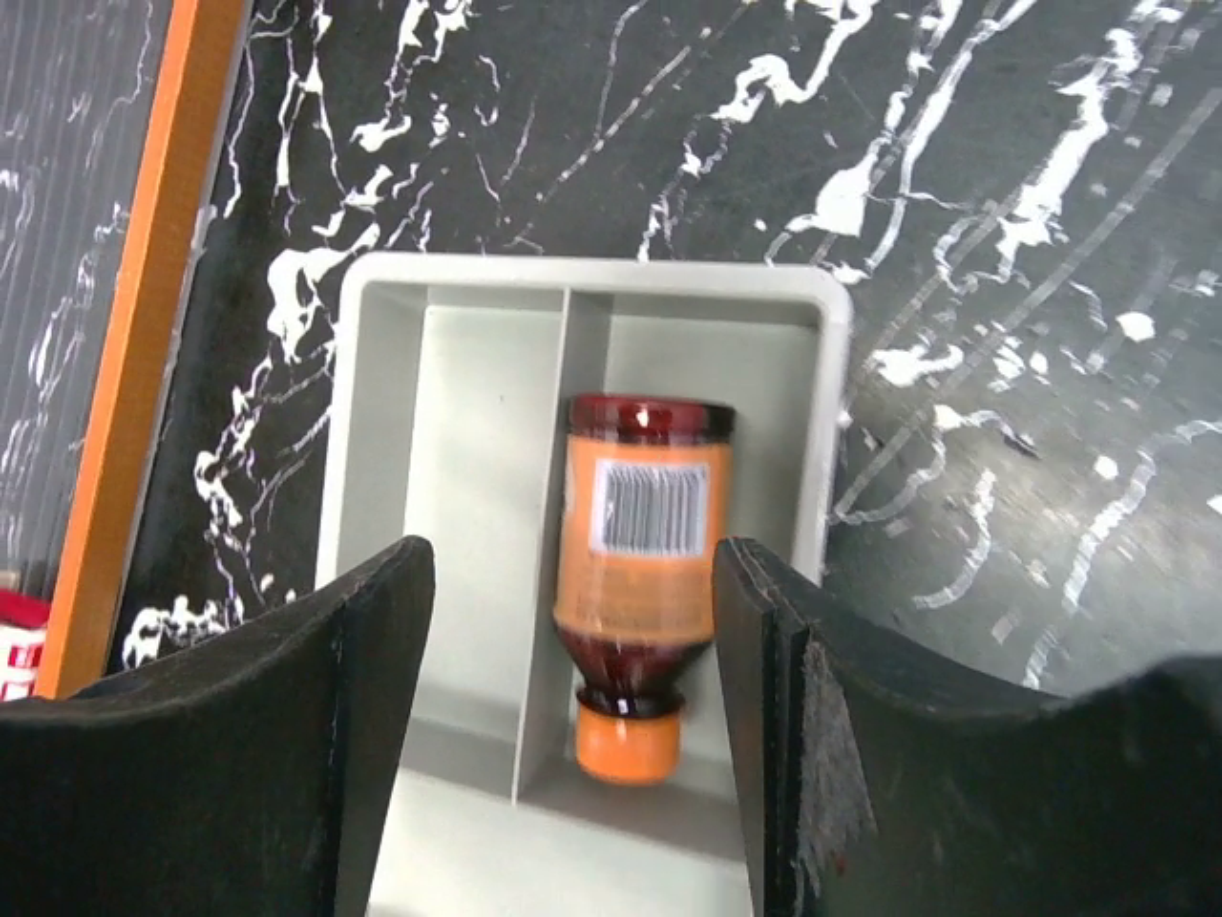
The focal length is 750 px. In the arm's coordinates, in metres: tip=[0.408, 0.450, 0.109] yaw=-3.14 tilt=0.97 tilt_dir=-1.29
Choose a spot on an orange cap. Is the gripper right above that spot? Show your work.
Orange cap: at (634, 753)
Where the gripper would land: (626, 540)
Gap right in the picture ≈ -0.002 m
Gap up in the picture ≈ -0.055 m
Picture right, in the arm's axes = (cos(yaw), sin(yaw)) = (cos(-3.14), sin(-3.14)) = (-1.000, -0.002)
Picture up, in the arm's axes = (-sin(yaw), cos(yaw)) = (0.002, -1.000)
Move = gap right × picture right + gap up × picture up = -0.002 × (-1.000, -0.002) + (-0.055) × (0.002, -1.000) = (0.002, 0.055) m
Target = tip + move = (0.408, 0.450) + (0.002, 0.055) = (0.410, 0.505) m
Distance to move = √(0.002² + 0.055²) = 0.055 m
Lined up (within 0.02 m)? 0.055 ≥ 0.02, so no
